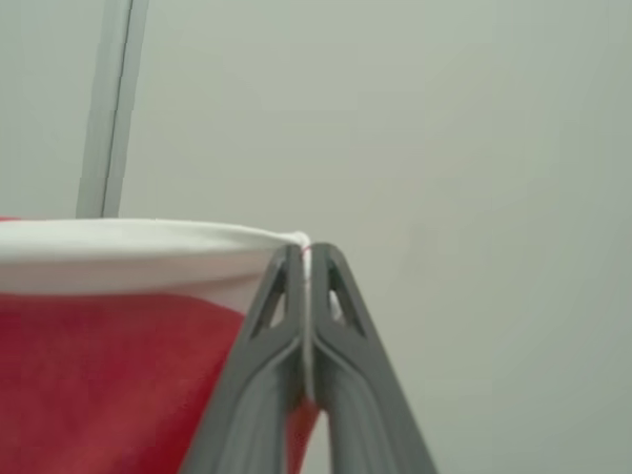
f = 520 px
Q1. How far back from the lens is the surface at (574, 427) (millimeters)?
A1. Looks like 593 millimeters.

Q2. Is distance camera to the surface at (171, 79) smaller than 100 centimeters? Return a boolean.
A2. True

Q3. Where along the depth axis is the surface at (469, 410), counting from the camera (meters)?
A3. It's about 0.620 meters away.

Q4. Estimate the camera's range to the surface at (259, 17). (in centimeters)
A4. Maybe 65.1 centimeters.

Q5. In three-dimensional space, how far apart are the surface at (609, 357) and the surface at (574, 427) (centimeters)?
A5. Approximately 8.7 centimeters.

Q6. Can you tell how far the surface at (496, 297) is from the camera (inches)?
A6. Close to 23.8 inches.

